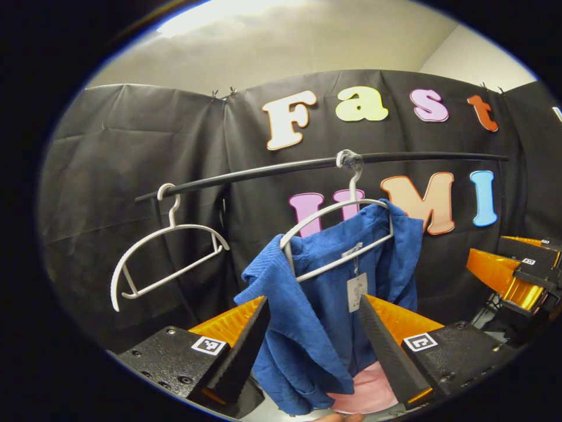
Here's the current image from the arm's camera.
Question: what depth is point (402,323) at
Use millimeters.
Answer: 74 millimeters

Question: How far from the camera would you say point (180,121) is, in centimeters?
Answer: 70.2 centimeters

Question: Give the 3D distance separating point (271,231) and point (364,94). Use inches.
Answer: 32.8 inches

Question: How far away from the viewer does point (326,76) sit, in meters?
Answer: 0.703 meters

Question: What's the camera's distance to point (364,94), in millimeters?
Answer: 639 millimeters

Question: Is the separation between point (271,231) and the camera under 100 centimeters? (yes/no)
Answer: yes

